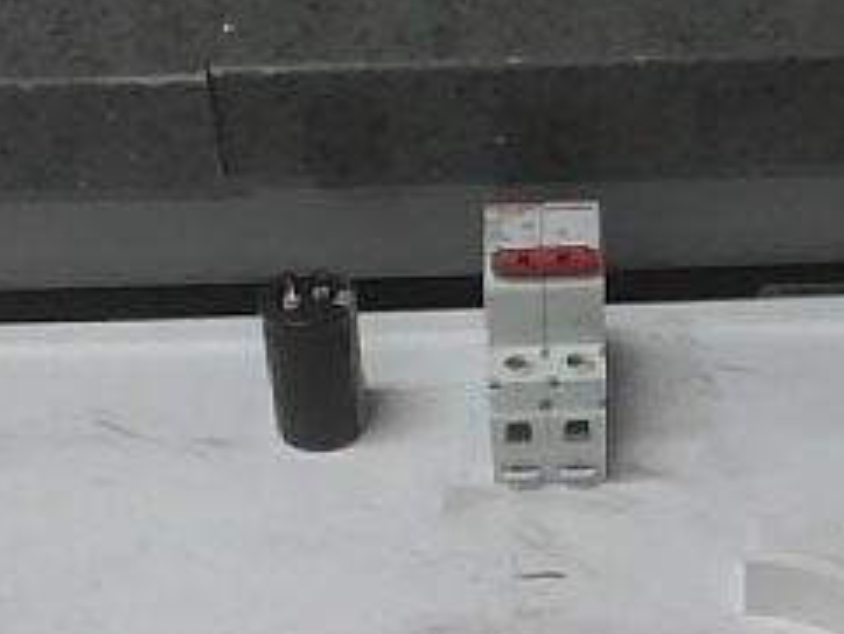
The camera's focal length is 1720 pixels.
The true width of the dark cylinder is 0.028 metres.
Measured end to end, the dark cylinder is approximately 0.056 metres.
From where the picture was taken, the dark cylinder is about 0.513 metres away.
